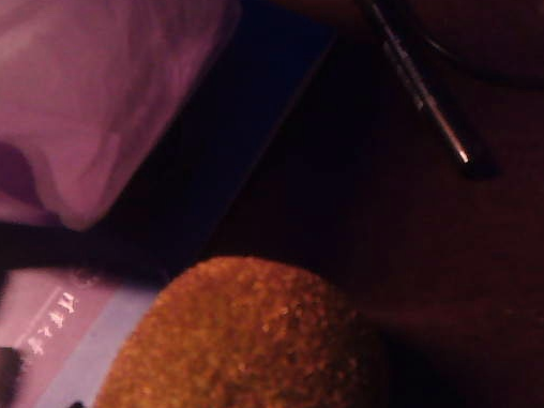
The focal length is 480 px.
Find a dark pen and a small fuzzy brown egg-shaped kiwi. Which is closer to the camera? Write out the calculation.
Dark pen: pixel (408, 65), depth ≈ 16.3 cm
Small fuzzy brown egg-shaped kiwi: pixel (238, 369), depth ≈ 7.8 cm
Compare the depths: 7.8 < 16.3
Answer: small fuzzy brown egg-shaped kiwi
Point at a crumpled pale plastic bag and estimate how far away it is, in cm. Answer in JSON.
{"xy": [66, 77], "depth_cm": 10.1}
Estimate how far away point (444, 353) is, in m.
0.13
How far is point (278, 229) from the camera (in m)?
0.15
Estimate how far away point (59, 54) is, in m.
0.10
